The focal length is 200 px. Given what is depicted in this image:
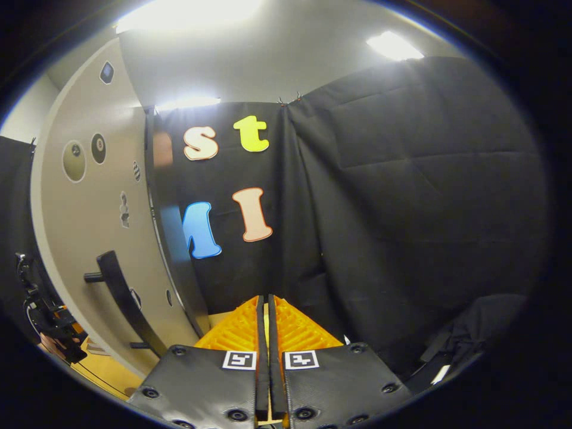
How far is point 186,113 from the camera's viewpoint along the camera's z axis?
288 mm

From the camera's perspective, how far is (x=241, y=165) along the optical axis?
334 millimetres

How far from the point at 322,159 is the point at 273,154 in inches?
3.92

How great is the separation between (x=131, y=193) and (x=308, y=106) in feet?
1.196

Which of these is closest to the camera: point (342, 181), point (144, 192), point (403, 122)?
point (144, 192)

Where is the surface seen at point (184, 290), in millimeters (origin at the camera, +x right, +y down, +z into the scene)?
(-91, 79, 143)

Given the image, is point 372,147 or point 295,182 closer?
point 372,147

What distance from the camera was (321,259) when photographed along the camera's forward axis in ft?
1.114

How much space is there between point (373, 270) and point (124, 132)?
0.345 meters

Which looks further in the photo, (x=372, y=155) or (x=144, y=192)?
(x=372, y=155)

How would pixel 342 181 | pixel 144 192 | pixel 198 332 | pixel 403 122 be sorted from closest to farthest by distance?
1. pixel 144 192
2. pixel 198 332
3. pixel 403 122
4. pixel 342 181

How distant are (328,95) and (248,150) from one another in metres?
0.202

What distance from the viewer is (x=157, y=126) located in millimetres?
127

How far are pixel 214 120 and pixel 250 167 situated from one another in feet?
0.450

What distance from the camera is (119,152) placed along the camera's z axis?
0.230ft

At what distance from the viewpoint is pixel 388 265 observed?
254 mm

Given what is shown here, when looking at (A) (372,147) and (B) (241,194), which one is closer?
(A) (372,147)

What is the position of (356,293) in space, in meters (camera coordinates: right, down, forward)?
(0.124, 0.150, 0.286)

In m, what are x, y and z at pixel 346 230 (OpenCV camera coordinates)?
(0.098, 0.029, 0.297)

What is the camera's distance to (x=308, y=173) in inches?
13.36

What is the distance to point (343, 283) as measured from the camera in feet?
0.987

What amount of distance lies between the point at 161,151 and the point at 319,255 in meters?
0.307

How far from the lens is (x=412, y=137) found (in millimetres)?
208
